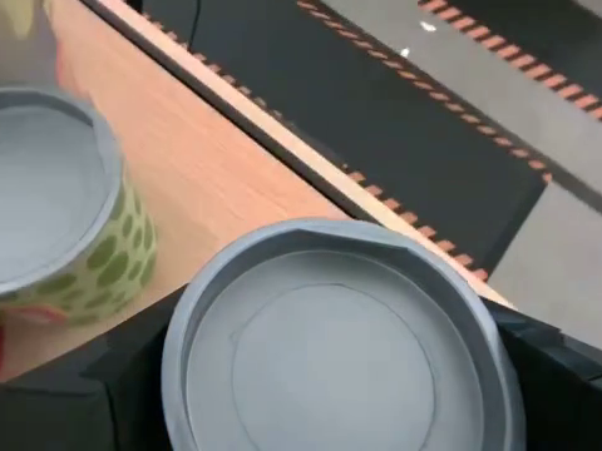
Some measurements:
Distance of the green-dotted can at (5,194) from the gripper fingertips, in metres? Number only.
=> 0.09
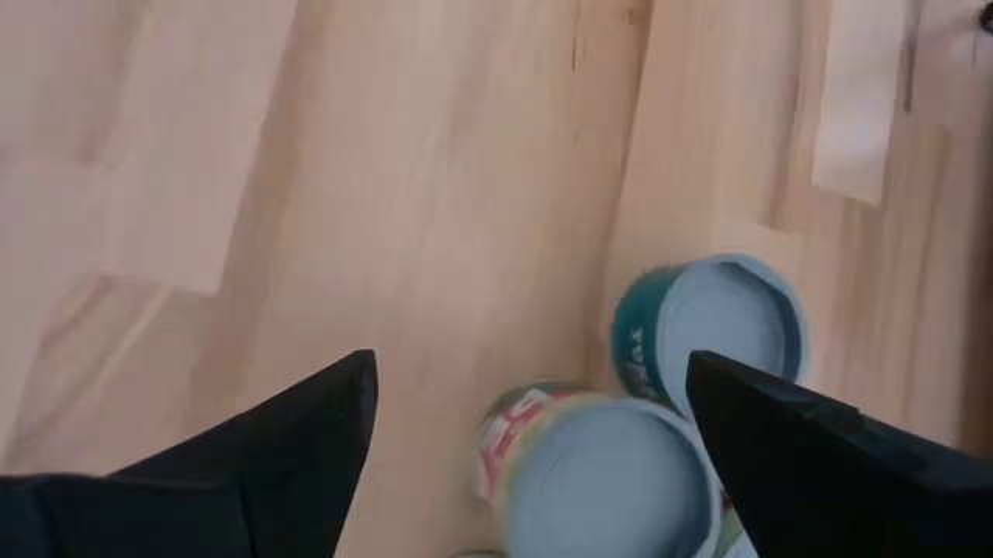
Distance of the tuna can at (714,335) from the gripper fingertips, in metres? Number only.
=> 0.10
